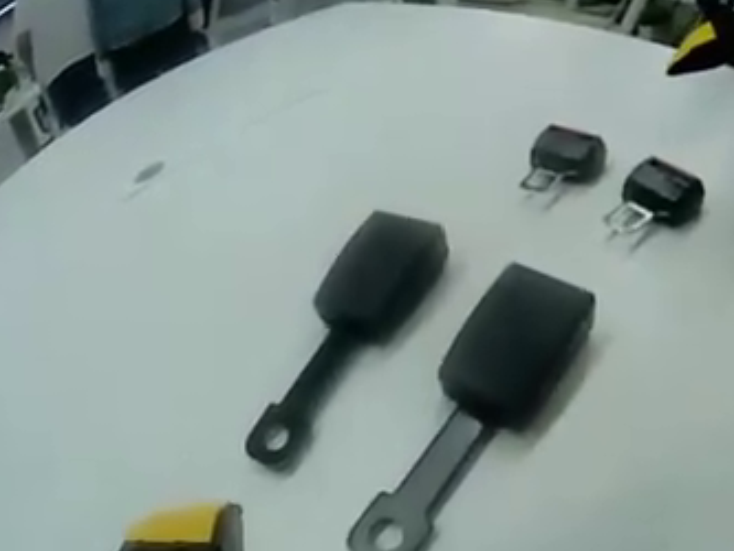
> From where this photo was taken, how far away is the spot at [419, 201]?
314 mm
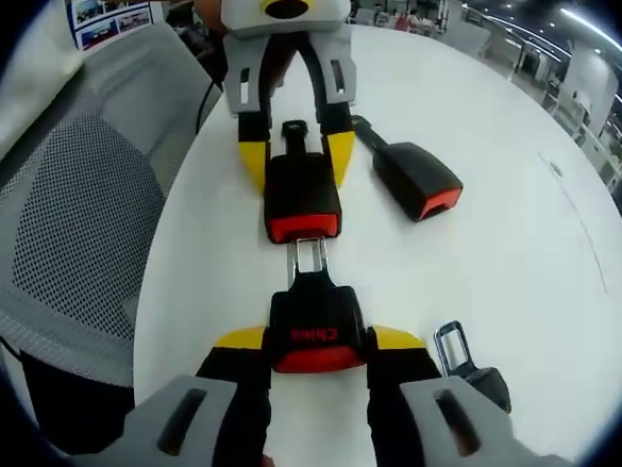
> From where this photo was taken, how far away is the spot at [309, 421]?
96 mm
